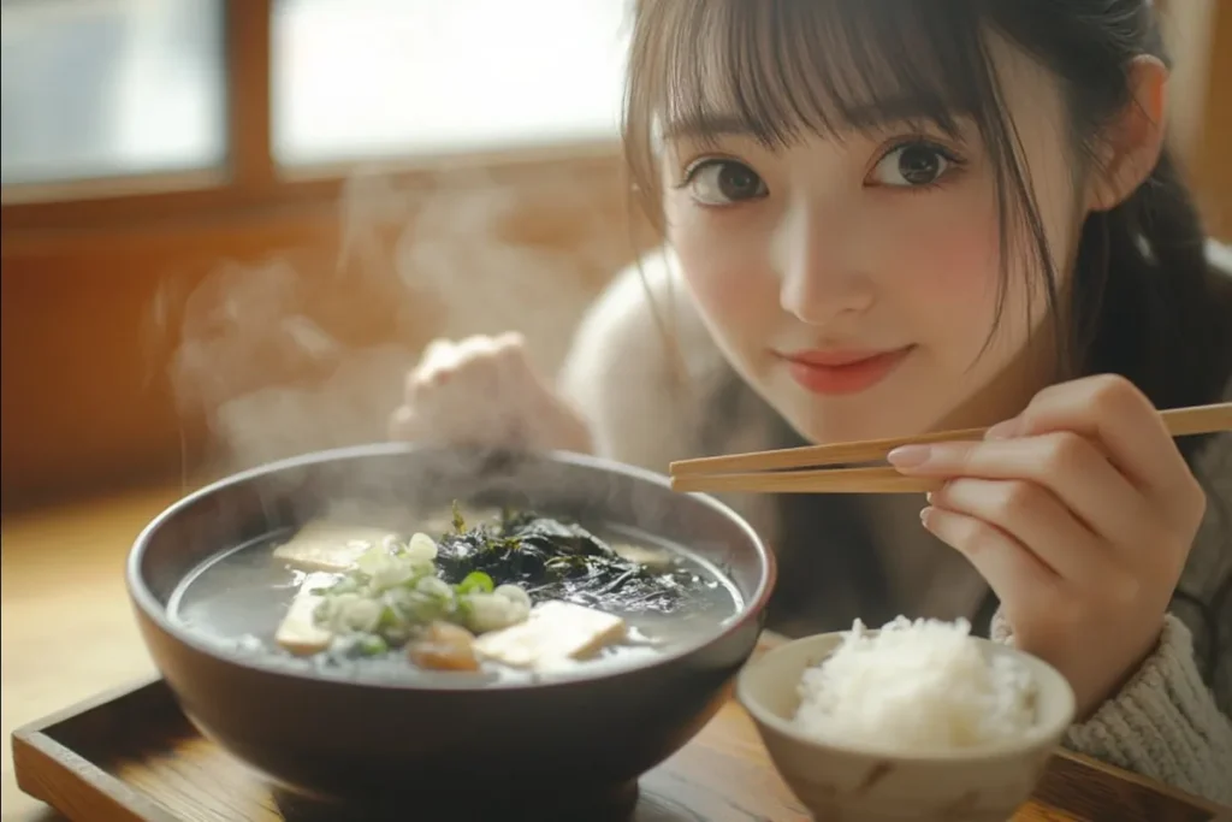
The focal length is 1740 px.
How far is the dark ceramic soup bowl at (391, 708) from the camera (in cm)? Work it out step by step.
Opposite edges: (125, 587), (761, 627)
Real size ≈ 15.9 cm
Apparent size = √((761 − 125)² + (627 − 587)²) = 637 px
Distance = focal length × real size / apparent size = 1740 × 15.9 / 637 = 43.4 cm
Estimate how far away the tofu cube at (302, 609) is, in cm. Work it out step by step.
Opposite edges: (305, 577), (305, 655)
Real size ≈ 2.1 cm
Apparent size = 655 − 577 = 78 px
Distance = focal length × real size / apparent size = 1740 × 2.1 / 78 = 46.8 cm
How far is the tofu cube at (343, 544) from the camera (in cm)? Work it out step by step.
Opposite edges: (274, 556), (396, 534)
Real size ≈ 3.8 cm
Apparent size = √((396 − 274)² + (556 − 534)²) = 124 px
Distance = focal length × real size / apparent size = 1740 × 3.8 / 124 = 53.3 cm
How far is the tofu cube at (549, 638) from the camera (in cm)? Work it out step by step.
Opposite edges: (480, 656), (616, 616)
Real size ≈ 3.8 cm
Apparent size = √((616 − 480)² + (656 − 616)²) = 142 px
Distance = focal length × real size / apparent size = 1740 × 3.8 / 142 = 46.6 cm
